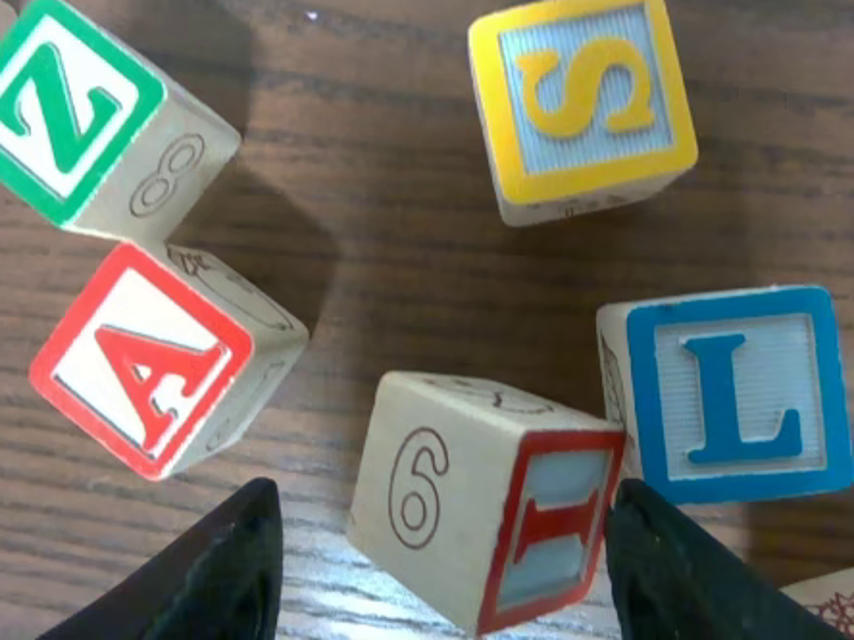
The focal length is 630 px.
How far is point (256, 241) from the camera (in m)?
0.129
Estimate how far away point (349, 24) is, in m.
0.128
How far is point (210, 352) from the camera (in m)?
0.099
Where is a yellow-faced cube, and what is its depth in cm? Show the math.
Position in the image: (577, 75)
Edge pixels: (483, 124), (682, 79)
Span in pixels = sqrt((682 - 483)**2 + (124 - 79)**2) = 204 px
True span ~ 3.0 cm
Depth = focal length * true span / span in pixels = 630 * 3.0 / 204 = 9.3 cm
